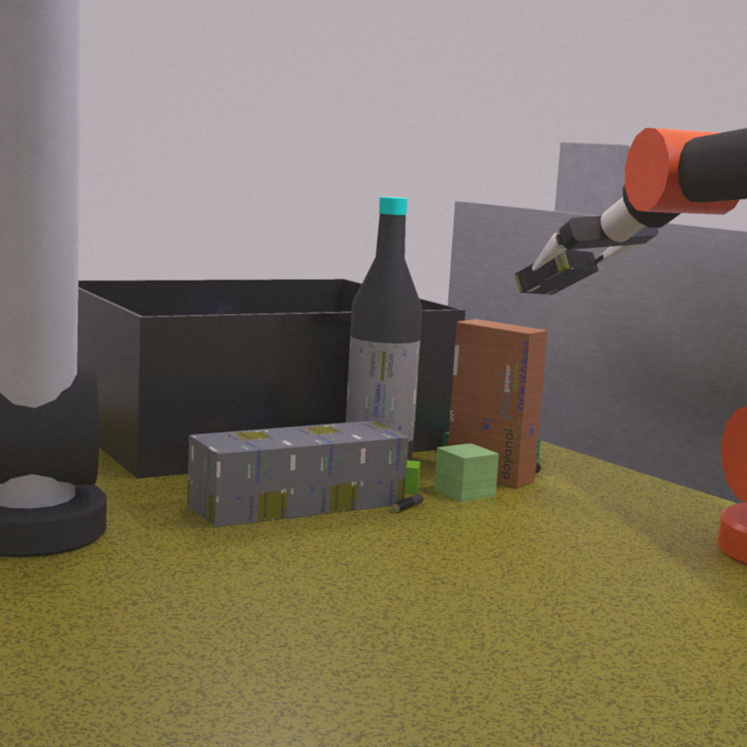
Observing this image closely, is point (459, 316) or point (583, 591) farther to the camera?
point (459, 316)

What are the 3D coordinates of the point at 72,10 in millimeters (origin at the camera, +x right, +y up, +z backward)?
(-235, 283, -896)

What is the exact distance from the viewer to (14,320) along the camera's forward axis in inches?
36.82

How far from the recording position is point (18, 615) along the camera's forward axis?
0.843 metres

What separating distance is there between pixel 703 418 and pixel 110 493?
0.831 m

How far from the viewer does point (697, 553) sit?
1065 millimetres

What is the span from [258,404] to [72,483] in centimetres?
29.1

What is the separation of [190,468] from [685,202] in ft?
1.952

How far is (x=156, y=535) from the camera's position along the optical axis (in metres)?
1.030

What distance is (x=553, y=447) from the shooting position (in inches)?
56.39

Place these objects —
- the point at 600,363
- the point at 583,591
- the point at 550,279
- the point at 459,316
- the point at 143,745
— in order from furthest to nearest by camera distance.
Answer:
the point at 600,363 → the point at 550,279 → the point at 459,316 → the point at 583,591 → the point at 143,745

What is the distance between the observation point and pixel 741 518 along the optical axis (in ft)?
3.494

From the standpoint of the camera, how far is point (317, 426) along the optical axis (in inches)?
46.05

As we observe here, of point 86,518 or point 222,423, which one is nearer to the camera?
point 86,518

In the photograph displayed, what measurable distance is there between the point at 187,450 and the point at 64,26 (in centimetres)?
48.1

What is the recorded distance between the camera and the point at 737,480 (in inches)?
41.66

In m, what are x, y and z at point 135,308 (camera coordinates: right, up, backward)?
(-0.304, 0.083, -1.469)

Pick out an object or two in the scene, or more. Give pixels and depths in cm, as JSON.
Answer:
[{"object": "box", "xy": [556, 273], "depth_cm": 146.1}]
